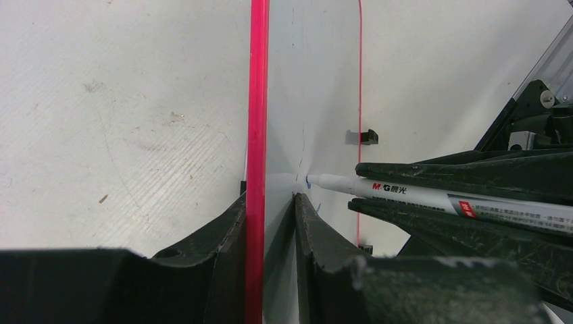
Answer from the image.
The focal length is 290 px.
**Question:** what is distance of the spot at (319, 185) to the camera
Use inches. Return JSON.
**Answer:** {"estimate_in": 7.0}

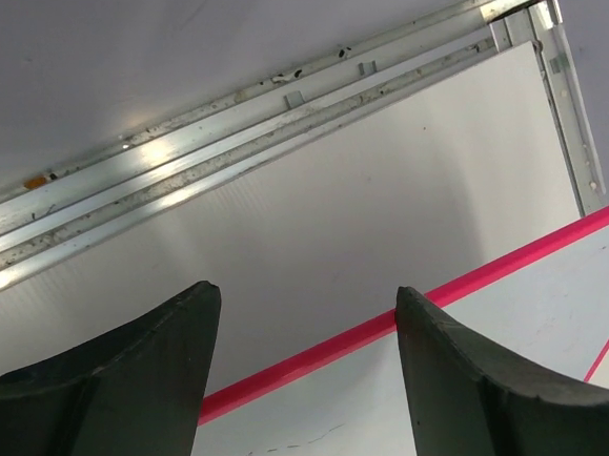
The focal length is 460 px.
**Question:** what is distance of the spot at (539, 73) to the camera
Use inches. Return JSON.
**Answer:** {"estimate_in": 15.8}

